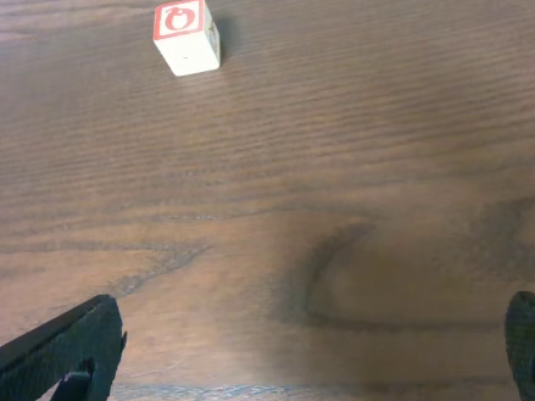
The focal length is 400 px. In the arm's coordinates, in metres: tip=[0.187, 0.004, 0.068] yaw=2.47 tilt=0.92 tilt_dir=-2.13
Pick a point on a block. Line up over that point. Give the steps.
Block: pixel (187, 42)
Spot straight below the gripper: (334, 352)
Error right in the image ≈ -0.078 m
Error up in the image ≈ 0.161 m
Image right, in the arm's axes = (cos(yaw), sin(yaw)) = (cos(2.47), sin(2.47)) = (-0.783, 0.622)
Image up, in the arm's axes = (-sin(yaw), cos(yaw)) = (-0.622, -0.783)
Move = error right × image right + error up × image up = -0.078 × (-0.783, 0.622) + 0.161 × (-0.622, -0.783) = (-0.039, -0.175) m
Target = tip + move = (0.187, 0.004) + (-0.039, -0.175) = (0.148, -0.171) m
Length of the move = √((-0.039)² + (-0.175)²) = 0.179 m
Already lined up (within 0.02 m)? 0.179 ≥ 0.02, so no
